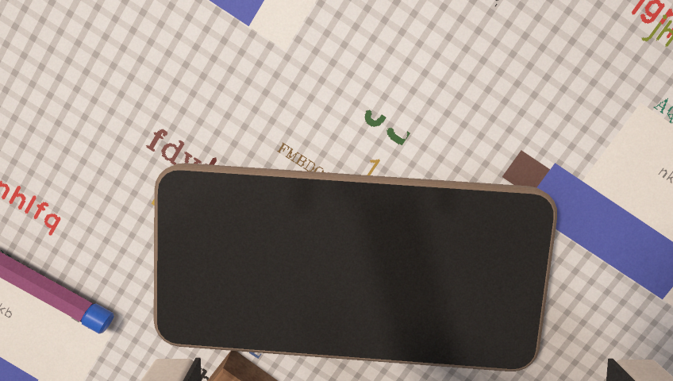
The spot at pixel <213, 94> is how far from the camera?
23.1 centimeters
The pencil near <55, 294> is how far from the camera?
23.9 centimeters
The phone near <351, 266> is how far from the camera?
23.3 centimeters
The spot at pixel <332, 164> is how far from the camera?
23.4 centimeters
